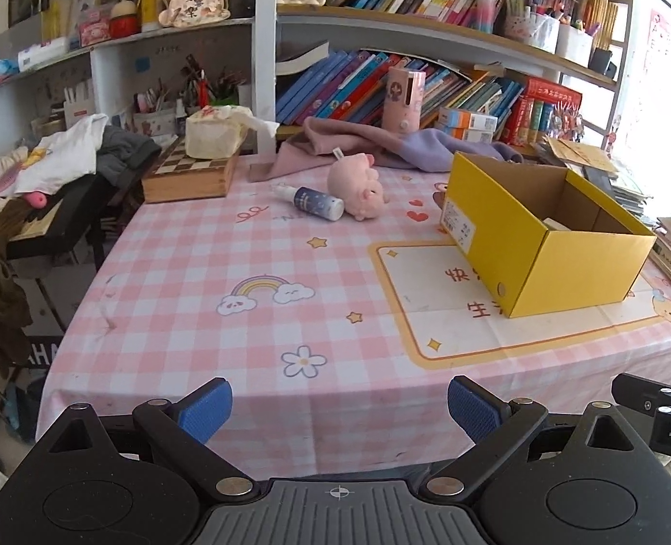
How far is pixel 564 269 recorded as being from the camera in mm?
332

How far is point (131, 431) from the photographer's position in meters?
0.079

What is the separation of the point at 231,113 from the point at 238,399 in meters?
0.448

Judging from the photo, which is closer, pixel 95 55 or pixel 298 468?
pixel 298 468

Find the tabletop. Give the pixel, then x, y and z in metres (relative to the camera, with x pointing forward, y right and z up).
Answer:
[253, 250], at (0.443, -0.102, 0.028)

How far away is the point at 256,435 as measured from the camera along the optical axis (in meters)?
0.313

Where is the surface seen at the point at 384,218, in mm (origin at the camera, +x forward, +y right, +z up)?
(528, 73, 80)

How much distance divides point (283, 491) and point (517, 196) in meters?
0.570

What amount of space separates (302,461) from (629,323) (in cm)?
46.9

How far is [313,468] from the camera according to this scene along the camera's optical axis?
1.241 ft

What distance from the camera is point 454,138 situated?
0.715m

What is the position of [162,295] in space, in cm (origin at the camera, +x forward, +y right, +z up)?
(36.8, -19.2, -2.3)

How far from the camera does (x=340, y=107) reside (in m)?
0.770

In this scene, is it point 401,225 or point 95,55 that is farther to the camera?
point 95,55

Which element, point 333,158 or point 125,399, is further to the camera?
point 333,158

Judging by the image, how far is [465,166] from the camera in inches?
17.28

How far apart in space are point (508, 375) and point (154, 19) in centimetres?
87.9

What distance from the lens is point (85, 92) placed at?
668 mm
